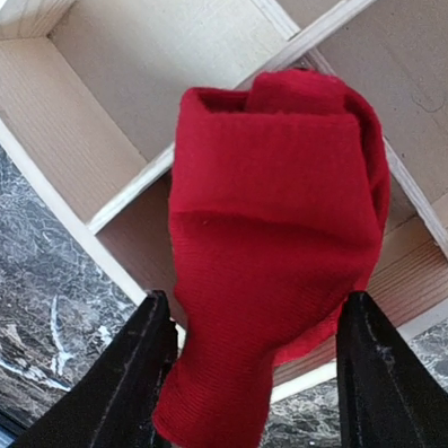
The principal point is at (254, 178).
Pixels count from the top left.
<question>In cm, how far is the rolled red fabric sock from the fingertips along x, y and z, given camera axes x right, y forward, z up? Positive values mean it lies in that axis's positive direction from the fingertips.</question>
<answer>(0.3, -0.9, 2.8)</answer>
